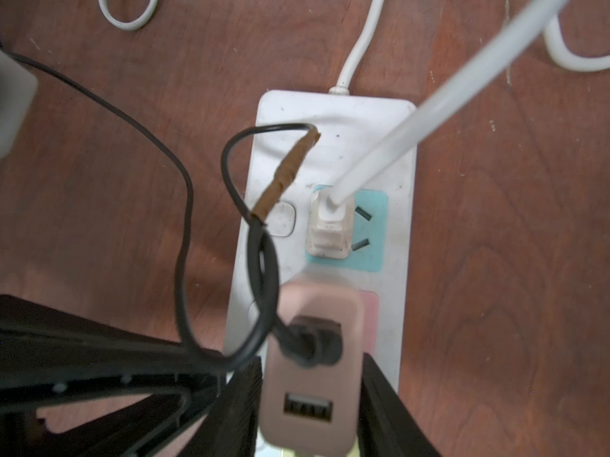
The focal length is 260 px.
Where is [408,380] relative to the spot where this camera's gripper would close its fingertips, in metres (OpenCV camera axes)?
(0.050, 0.023, 0.036)

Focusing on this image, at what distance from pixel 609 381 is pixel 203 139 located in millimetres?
247

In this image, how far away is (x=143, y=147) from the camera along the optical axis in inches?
6.51

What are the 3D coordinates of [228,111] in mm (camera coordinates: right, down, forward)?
(-47, -68, 161)

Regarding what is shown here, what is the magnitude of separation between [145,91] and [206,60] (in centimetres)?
4.4

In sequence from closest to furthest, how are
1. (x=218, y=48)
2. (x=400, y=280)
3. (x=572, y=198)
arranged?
(x=400, y=280) → (x=572, y=198) → (x=218, y=48)

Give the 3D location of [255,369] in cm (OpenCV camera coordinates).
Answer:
(-1.6, 4.4, 8.6)

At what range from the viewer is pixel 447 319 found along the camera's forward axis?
0.434 feet

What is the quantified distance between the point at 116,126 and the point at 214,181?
3.02 inches

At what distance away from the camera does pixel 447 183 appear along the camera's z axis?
0.140 metres

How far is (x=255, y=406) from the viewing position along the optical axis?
0.268ft

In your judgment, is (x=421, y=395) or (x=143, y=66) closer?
(x=421, y=395)

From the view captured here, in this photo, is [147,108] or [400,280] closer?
[400,280]

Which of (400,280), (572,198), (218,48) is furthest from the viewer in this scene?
(218,48)

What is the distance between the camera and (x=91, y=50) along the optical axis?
0.179 m

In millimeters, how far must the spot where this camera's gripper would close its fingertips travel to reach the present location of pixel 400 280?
50

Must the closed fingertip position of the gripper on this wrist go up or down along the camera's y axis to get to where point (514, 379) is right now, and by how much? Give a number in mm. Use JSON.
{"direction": "down", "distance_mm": 21}

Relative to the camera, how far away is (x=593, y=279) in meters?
0.126

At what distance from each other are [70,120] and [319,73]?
6.55 inches

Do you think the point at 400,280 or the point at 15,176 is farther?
the point at 15,176

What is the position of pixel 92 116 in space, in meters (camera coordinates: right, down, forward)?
(-0.139, -0.069, 0.173)

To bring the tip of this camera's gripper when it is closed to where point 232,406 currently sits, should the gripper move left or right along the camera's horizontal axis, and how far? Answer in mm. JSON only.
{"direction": "left", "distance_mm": 23}

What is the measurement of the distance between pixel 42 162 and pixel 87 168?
3.3 centimetres

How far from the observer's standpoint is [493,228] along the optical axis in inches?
5.30

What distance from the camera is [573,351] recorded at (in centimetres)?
12.4

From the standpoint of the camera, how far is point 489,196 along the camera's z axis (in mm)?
137

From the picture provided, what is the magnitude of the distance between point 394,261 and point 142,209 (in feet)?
0.488
